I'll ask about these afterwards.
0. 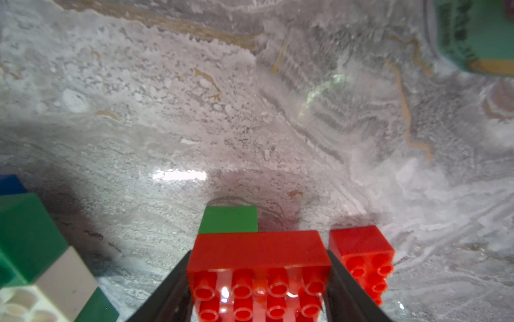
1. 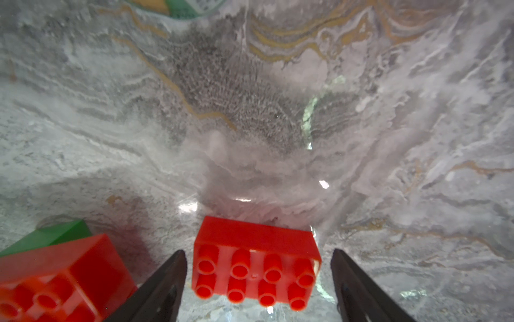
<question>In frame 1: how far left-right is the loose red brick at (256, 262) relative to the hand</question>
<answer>0.1 cm left</answer>
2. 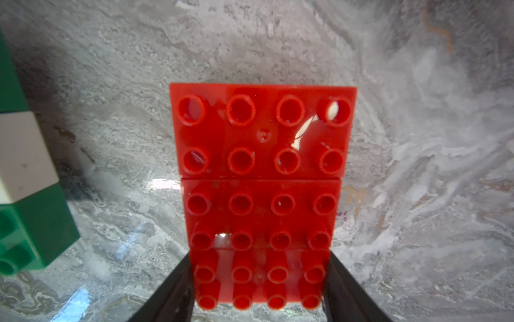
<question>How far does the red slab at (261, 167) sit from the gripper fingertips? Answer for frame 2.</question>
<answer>5.6 cm</answer>
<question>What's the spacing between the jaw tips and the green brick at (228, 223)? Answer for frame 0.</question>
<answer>2.4 cm</answer>
